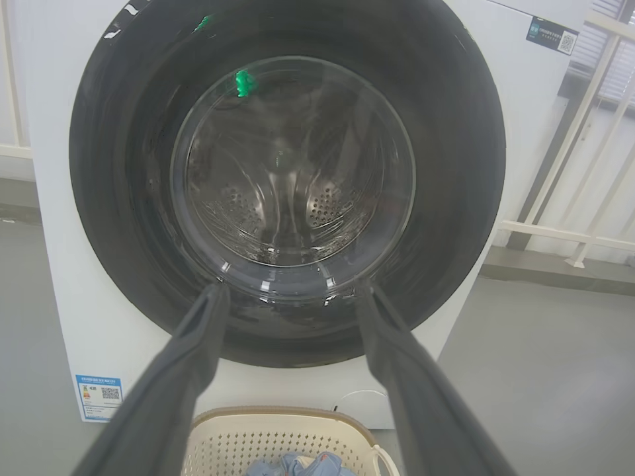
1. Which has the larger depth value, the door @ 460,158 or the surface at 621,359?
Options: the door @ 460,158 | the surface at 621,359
the surface at 621,359
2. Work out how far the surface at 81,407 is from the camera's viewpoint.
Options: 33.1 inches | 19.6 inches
19.6 inches
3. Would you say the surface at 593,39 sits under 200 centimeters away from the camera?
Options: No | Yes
Yes
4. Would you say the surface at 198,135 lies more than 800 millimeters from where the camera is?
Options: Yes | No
No
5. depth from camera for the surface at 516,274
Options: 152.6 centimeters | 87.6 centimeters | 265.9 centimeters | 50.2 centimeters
152.6 centimeters
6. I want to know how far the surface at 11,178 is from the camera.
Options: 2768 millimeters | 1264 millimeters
1264 millimeters
